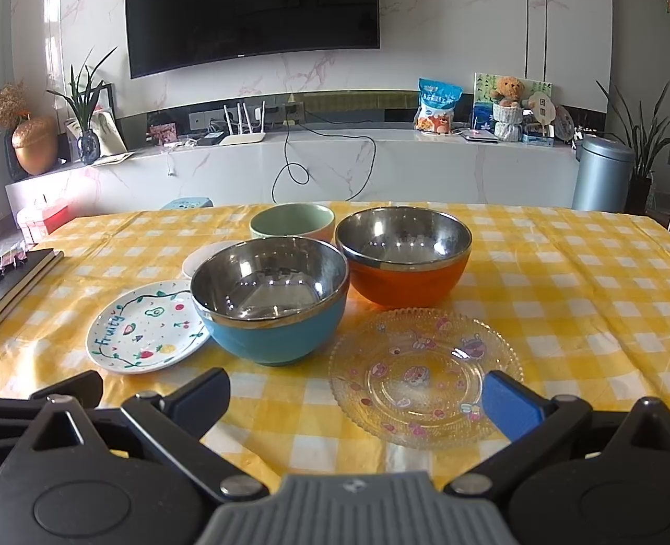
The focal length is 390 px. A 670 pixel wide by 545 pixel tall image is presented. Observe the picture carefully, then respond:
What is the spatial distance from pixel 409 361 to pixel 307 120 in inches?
64.27

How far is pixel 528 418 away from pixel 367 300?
289mm

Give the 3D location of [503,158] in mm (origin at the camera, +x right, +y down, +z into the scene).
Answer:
(691, -478, 1469)

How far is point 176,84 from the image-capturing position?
1.66 metres

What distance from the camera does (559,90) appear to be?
1.49 m

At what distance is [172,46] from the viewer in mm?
1476

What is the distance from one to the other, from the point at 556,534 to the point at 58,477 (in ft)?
0.26

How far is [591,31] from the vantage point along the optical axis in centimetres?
130.3

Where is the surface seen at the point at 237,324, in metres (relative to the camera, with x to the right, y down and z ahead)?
(-0.065, 0.034, 0.254)

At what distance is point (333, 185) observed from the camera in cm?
159.7

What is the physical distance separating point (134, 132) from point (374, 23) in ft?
4.41

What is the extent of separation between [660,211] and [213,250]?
2.13 m

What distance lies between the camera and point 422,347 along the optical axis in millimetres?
315

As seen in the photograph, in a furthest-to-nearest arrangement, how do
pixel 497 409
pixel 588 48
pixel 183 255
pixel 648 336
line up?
pixel 588 48, pixel 183 255, pixel 648 336, pixel 497 409

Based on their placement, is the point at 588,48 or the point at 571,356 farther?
the point at 588,48

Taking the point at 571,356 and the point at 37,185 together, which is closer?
the point at 571,356

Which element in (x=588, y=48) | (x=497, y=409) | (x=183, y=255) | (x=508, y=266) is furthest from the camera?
(x=588, y=48)

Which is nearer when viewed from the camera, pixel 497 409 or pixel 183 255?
pixel 497 409

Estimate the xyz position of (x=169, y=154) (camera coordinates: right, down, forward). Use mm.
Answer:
(-741, -526, 1587)

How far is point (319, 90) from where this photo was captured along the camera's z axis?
1.64 meters

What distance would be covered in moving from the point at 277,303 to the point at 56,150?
228.3cm

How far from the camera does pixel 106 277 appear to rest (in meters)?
0.45

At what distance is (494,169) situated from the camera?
1.50 meters
